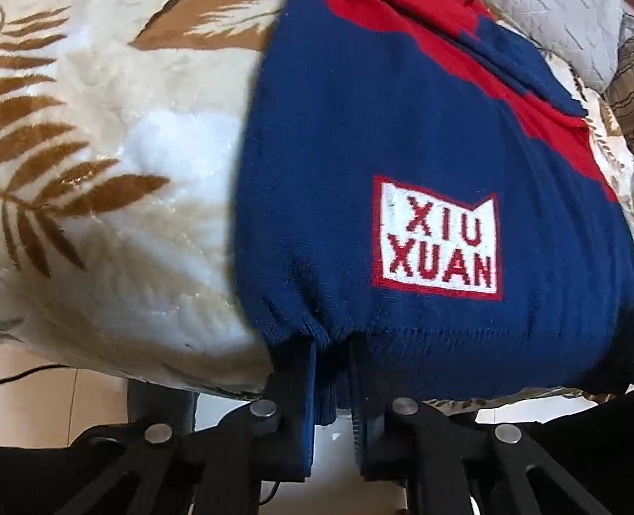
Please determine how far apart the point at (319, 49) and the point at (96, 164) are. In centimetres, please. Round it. 12 centimetres
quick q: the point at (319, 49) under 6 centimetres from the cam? no
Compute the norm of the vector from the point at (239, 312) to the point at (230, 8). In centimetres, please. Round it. 17 centimetres
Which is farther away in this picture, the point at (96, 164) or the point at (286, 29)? the point at (286, 29)
